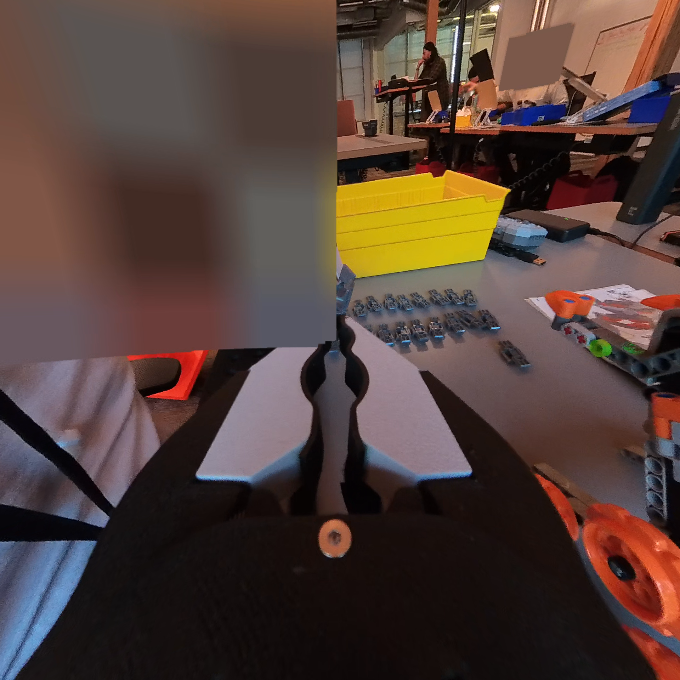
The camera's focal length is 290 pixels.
**Question:** distance camera the spot at (502,570)
**Answer:** 4.6 centimeters.

**Question:** Find the distance between the spot at (464,479) and the camera.
**Answer:** 6.4 centimeters.

**Question:** Which of the spot at (29,664) and the spot at (515,238) is at the greater distance from the camera?
**Answer:** The spot at (515,238).

**Question:** Estimate the distance between the camera and the spot at (662,253).
**Answer:** 41.3 centimeters.

**Question:** What's the distance from my viewpoint to the spot at (307,394)?
**Answer:** 8.8 centimeters.

**Question:** distance from camera to the spot at (472,485)?
**Answer:** 6.2 centimeters.

